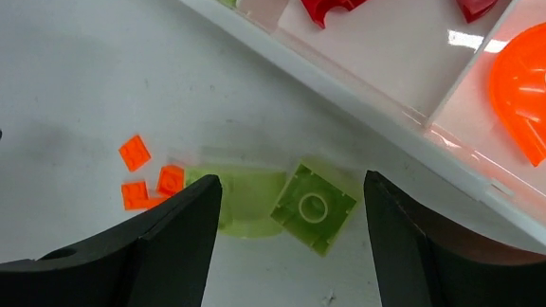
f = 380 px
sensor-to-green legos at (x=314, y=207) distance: 164 millimeters.
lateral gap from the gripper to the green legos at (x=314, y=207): Right by 9 millimeters.
